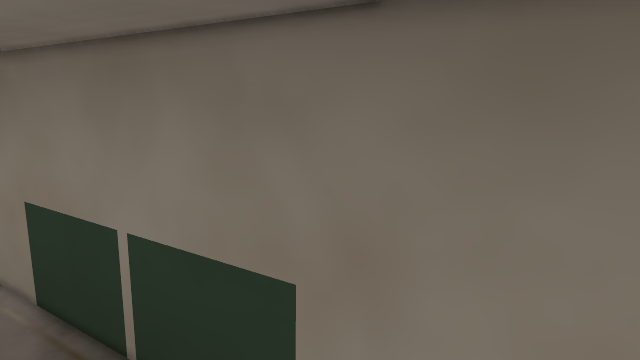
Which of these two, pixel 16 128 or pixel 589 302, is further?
pixel 16 128

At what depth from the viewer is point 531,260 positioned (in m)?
0.49

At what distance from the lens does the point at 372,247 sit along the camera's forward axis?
602 millimetres

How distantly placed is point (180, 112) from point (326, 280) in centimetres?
43.7

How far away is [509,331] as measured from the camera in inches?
20.19

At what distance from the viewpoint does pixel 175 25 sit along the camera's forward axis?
2.410 ft

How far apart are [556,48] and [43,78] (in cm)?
118.4

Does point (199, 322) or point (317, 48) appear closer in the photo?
point (317, 48)

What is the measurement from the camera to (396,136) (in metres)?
0.56

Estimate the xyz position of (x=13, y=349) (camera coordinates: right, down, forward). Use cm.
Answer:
(-82.5, 45.6, 106.8)

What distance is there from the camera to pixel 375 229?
0.59 metres

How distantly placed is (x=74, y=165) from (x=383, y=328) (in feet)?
2.94

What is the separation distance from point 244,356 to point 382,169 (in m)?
0.49

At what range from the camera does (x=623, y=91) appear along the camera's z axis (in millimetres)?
416

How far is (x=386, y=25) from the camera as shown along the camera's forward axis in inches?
21.27

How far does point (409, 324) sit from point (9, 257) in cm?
143.1

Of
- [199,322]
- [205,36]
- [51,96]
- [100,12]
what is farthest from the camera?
[51,96]

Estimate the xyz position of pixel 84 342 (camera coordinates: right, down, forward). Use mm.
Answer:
(-655, 452, 1105)

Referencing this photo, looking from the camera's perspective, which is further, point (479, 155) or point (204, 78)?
point (204, 78)

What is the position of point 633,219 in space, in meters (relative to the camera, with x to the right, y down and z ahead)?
(0.337, 0.042, 0.427)

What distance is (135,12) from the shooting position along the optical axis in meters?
0.63

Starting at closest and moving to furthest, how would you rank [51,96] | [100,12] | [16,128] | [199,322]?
[100,12]
[199,322]
[51,96]
[16,128]

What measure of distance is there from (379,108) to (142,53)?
0.55 metres
